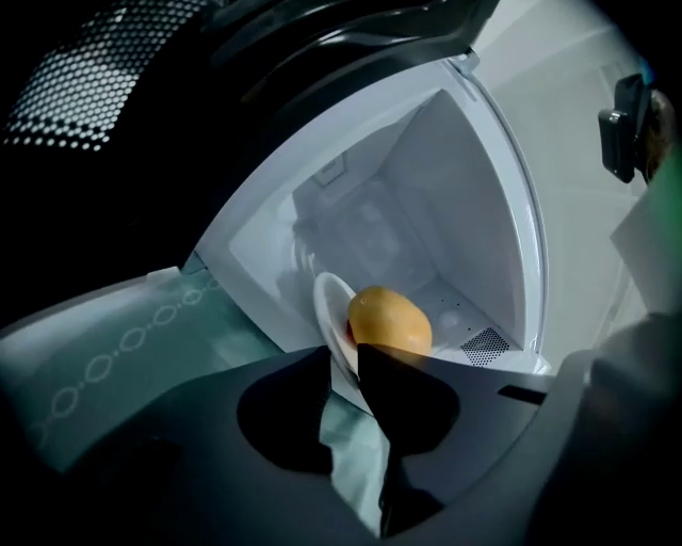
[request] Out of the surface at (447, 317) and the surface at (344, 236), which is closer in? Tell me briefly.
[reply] the surface at (447, 317)
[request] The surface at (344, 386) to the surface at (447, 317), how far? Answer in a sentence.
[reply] The distance is about 22 cm.
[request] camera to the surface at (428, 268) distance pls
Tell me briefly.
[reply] Depth: 37 cm.
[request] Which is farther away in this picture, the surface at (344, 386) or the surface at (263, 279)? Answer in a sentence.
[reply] I think the surface at (344, 386).
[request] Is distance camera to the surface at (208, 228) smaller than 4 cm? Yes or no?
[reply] no
